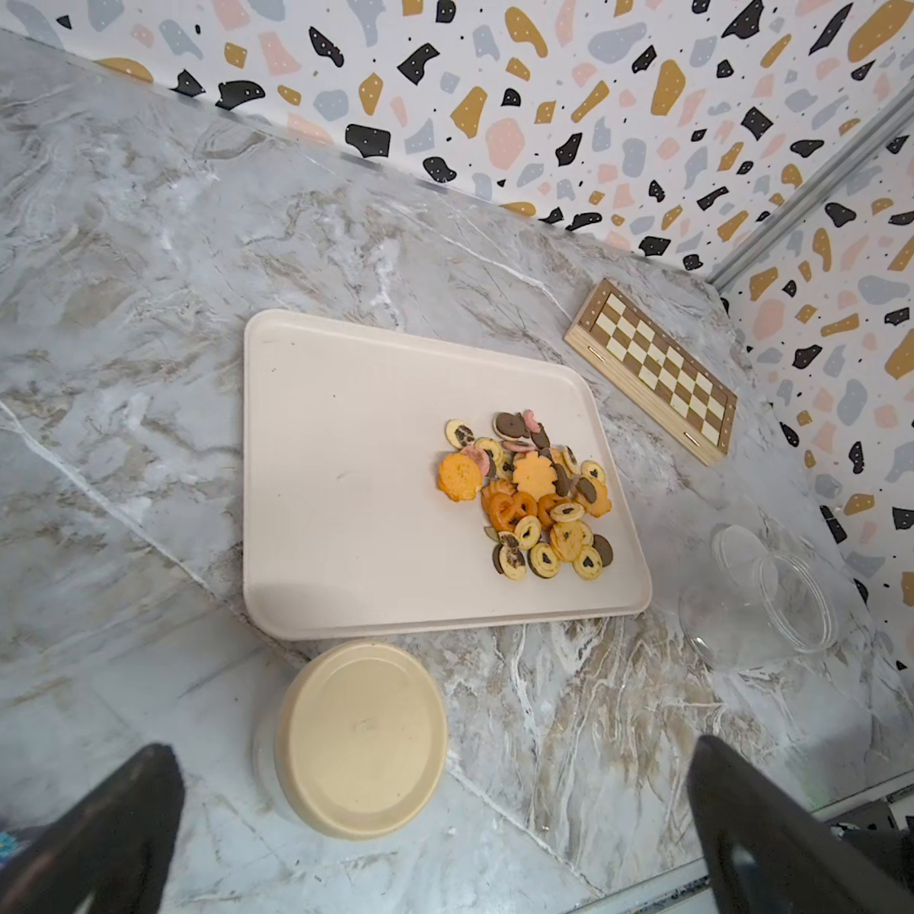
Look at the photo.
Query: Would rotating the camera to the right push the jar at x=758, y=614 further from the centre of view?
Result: no
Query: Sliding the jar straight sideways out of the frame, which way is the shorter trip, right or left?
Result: right
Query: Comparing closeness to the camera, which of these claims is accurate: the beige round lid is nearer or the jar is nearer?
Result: the beige round lid is nearer
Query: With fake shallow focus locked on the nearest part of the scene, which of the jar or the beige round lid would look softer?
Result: the jar
